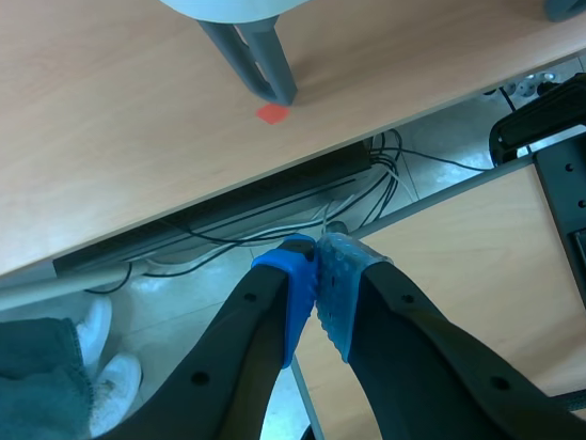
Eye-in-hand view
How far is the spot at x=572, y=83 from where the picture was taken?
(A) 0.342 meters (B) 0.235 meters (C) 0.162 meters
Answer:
(A)
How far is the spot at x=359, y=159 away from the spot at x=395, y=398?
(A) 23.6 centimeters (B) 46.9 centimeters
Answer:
(B)
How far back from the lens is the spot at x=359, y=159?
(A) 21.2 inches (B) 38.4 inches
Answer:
(A)
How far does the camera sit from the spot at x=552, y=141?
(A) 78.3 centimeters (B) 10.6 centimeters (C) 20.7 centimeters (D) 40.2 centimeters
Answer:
(D)
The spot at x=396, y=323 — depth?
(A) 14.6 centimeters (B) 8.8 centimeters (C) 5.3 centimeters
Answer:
(B)
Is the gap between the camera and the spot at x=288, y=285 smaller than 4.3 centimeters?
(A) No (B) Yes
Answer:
(A)
